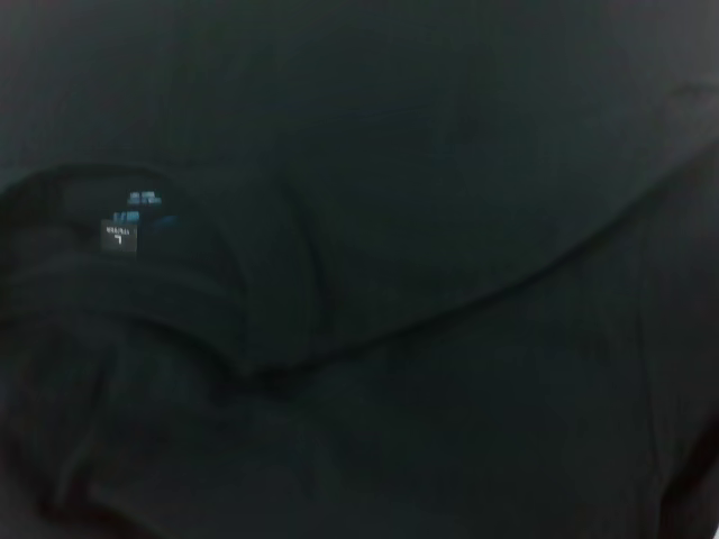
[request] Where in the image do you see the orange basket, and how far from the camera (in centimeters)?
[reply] not found
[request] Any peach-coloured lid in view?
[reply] no
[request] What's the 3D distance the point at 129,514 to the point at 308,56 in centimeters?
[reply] 23.4 cm
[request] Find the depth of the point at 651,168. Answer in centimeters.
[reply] 26.6 cm
